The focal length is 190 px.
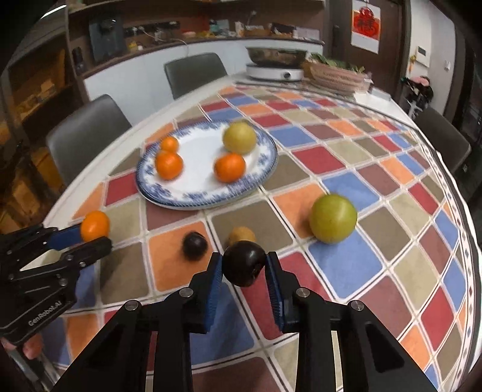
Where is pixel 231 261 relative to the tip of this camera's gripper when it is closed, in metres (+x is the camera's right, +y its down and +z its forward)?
(-0.008, -0.003, -0.018)

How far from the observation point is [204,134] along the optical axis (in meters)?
0.319

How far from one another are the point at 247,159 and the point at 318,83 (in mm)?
580

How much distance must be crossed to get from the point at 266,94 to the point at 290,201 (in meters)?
0.436

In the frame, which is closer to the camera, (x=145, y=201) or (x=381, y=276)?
(x=381, y=276)

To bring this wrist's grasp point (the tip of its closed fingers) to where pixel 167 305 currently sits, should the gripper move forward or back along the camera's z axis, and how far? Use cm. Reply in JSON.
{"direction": "back", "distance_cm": 6.7}

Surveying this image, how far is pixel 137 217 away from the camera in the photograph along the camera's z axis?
211mm

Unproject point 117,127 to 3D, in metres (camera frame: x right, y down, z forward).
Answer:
(-0.549, -0.350, 0.619)

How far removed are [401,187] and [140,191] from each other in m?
0.400

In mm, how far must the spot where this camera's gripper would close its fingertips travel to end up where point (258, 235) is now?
63

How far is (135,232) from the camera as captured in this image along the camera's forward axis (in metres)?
0.196

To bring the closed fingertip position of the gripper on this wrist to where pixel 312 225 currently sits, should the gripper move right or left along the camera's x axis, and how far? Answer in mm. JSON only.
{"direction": "right", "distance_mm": 65}

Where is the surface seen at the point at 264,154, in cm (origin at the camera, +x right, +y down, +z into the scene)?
(3.0, -7.6, 25.9)

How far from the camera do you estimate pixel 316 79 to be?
0.559m

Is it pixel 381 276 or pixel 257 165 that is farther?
pixel 257 165

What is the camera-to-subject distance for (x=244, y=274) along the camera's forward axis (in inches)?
4.29

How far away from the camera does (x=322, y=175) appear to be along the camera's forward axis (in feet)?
0.797

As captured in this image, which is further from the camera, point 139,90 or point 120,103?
point 139,90

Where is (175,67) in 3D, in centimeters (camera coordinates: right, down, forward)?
(-31.2, -64.2, 63.1)

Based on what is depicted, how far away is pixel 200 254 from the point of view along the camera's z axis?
0.164 m

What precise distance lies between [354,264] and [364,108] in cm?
56.7

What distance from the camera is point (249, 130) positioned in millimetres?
249

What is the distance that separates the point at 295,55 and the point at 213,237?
707 millimetres

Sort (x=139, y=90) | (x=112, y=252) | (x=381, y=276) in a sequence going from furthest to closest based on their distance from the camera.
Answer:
(x=139, y=90), (x=112, y=252), (x=381, y=276)

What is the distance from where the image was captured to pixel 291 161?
265 millimetres

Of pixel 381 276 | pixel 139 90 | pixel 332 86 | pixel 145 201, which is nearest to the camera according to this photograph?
pixel 381 276

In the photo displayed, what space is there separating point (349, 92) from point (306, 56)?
23.8cm
